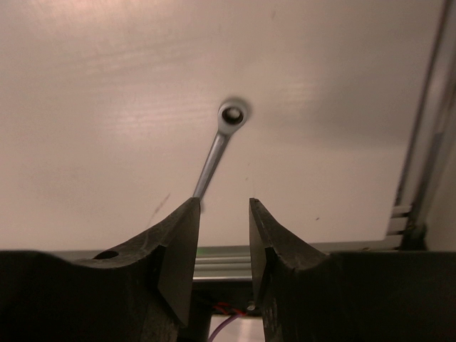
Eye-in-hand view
Operator: In the camera image, which way should you not move to go from the metal rail at (427, 136) toward the long wrench at (215, 149), left or right?
Robot: right
Operator: If the arm adds an item to the left end of the row formed by the metal rail at (427, 136) and the long wrench at (215, 149), which one does it go next to, the long wrench at (215, 149) or the metal rail at (427, 136)?
Robot: the long wrench
